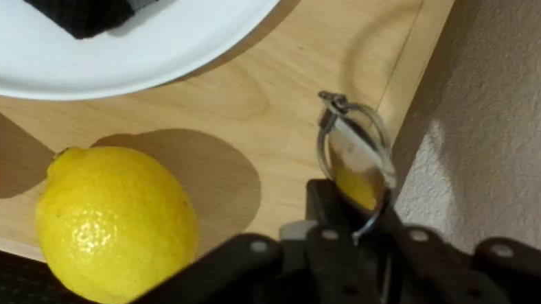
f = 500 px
Need depth of the point at [169, 263] from the camera.
(A) 101mm
(B) 435mm
(C) 209mm
Answer: (C) 209mm
Of the point at [480, 50] and the point at [338, 241], is the latter farther from the camera?
(A) Yes
(B) No
Answer: (B) No
i need the depth for the point at [154, 277]
(A) 67mm
(B) 118mm
(C) 207mm
(D) 363mm
Answer: (C) 207mm
The point at [182, 148] or the point at [119, 9]: which one is nearer the camera?
(A) the point at [182, 148]
(B) the point at [119, 9]
Answer: (B) the point at [119, 9]
distance from camera to the point at [189, 60]?
(A) 511mm
(B) 1087mm
(C) 2312mm
(D) 240mm
Answer: (D) 240mm
